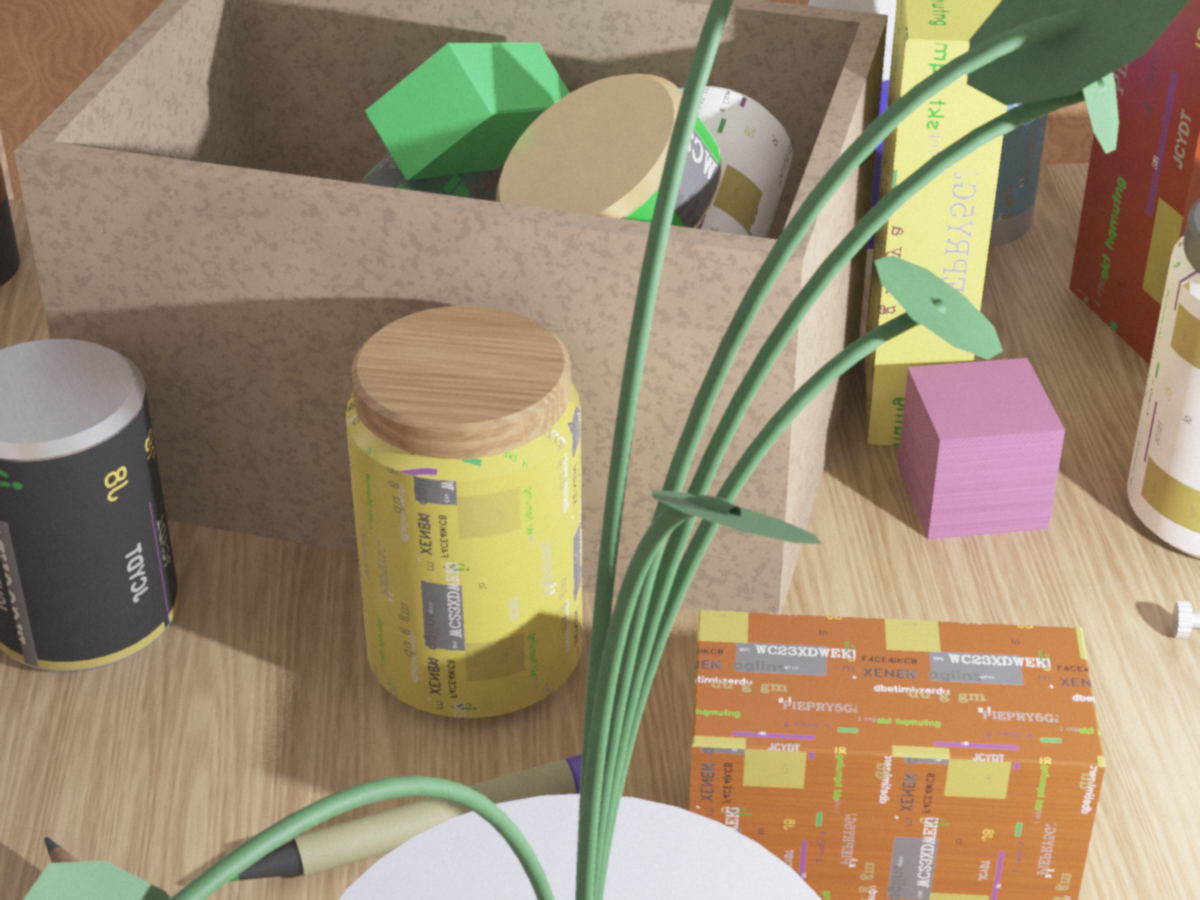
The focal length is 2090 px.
Between the box at (900, 752) and the surface at (833, 302), the one that comes first in depth is the box at (900, 752).
The distance of the marker at (404, 823) from the block at (465, 107) is about 28.8 cm.
Of the marker at (404, 823) and the surface at (224, 455), the one with the larger depth is the surface at (224, 455).
As far as I can tell, the can at (79, 509) is 75.5 cm from the camera.
The block at (465, 107) appears at a camera distance of 83.4 cm.
